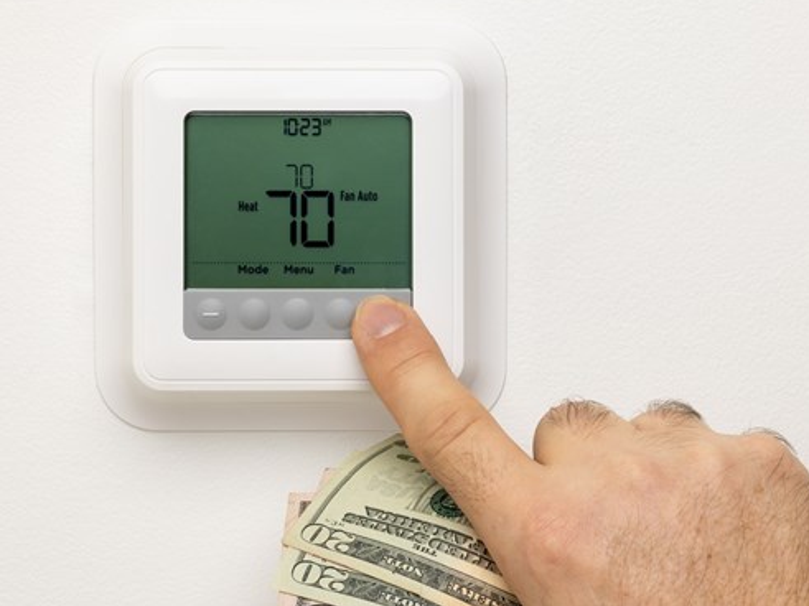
Input: Estimate how far from the lens the green lcd screen is.
Output: About 0.463m.
Input: Estimate how far from the lens the white thermostat housing is.
Output: About 0.463m.
Input: Estimate how far from the lens the gray button row is.
Output: About 0.462m.
Input: Estimate how far from the lens pixel <187, 377> is.
Output: About 0.461m.
Input: Estimate how far from the lens pixel <427, 22> is.
Output: About 0.480m.
Input: Estimate how far from the lens pixel <221, 590> is.
Output: About 0.482m.
